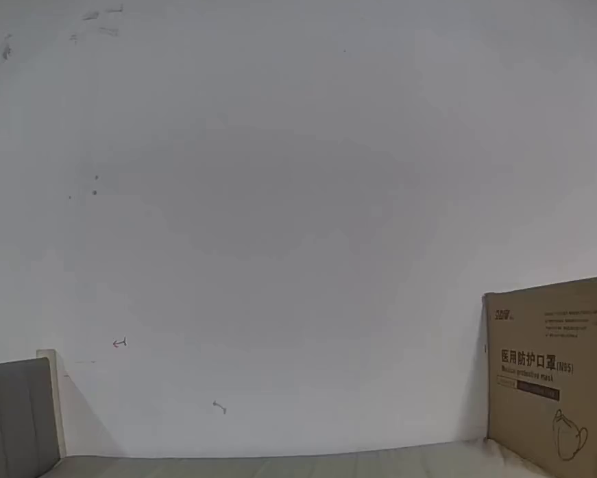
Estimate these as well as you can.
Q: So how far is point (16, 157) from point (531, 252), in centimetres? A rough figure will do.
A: 204cm
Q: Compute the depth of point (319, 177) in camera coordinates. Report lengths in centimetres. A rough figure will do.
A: 132cm
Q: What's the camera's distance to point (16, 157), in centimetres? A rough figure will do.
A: 132cm
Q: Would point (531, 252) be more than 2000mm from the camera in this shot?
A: no
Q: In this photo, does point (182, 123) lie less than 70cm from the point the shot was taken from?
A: no
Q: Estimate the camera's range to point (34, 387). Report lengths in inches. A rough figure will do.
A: 38in
